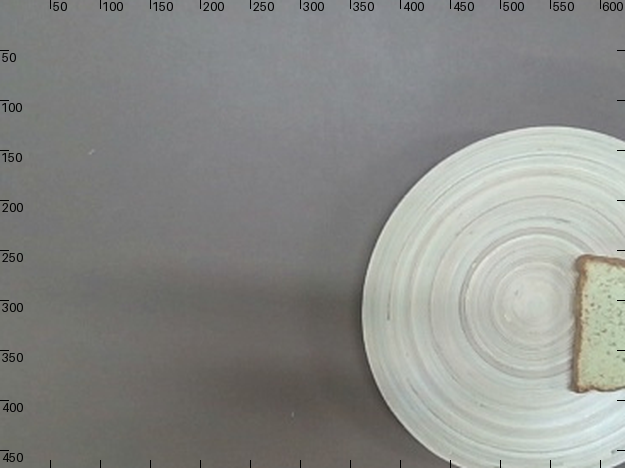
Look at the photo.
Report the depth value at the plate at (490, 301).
54.8 centimeters
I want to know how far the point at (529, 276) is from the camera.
54.4 centimeters
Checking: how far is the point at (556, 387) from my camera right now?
54.9 centimeters
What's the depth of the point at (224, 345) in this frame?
57.0 centimeters
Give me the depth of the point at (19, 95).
55.2 centimeters
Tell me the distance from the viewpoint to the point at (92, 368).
57.7 centimeters
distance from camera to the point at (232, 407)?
57.6 centimeters
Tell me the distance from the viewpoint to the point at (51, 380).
58.0 centimeters
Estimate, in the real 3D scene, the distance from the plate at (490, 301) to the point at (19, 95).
42.0 centimeters
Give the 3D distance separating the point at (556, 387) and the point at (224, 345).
28.8 centimeters
